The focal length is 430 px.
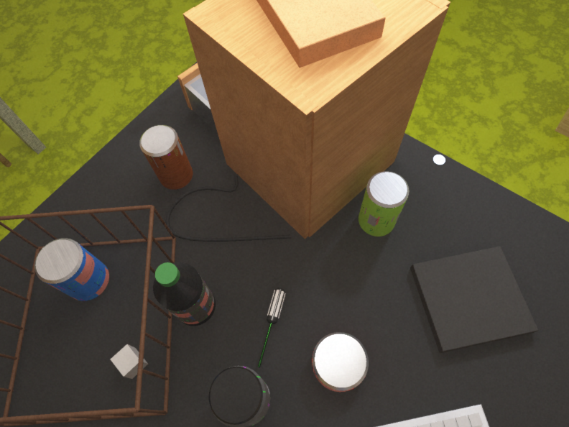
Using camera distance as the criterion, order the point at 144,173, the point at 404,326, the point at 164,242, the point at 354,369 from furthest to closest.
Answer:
the point at 144,173 > the point at 164,242 > the point at 404,326 > the point at 354,369

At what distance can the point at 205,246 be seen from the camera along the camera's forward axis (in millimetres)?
782

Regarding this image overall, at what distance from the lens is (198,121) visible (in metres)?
0.905

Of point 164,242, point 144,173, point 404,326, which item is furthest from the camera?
point 144,173

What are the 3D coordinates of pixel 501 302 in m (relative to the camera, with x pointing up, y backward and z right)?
(-0.143, -0.697, 0.349)

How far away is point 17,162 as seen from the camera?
2.017 meters

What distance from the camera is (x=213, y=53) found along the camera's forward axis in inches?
21.68

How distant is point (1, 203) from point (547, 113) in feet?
8.283

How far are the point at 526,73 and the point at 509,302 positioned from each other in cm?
185.6

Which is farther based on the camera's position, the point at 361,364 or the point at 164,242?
the point at 164,242

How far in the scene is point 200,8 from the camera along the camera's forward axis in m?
0.548

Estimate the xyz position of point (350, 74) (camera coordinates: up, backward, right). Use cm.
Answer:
(15.7, -49.1, 7.5)

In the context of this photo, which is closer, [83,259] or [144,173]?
[83,259]

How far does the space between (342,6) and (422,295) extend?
0.460 m

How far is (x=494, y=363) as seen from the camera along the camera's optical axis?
26.68 inches

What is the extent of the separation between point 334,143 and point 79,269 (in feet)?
1.404

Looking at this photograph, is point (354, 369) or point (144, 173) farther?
point (144, 173)

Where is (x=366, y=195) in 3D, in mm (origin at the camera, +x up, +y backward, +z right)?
(28, -692, 131)

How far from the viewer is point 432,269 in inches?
28.54

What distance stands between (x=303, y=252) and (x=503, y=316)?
33.7cm

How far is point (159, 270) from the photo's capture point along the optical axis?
0.579 metres

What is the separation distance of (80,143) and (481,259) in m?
1.896

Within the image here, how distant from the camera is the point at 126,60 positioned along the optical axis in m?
2.274
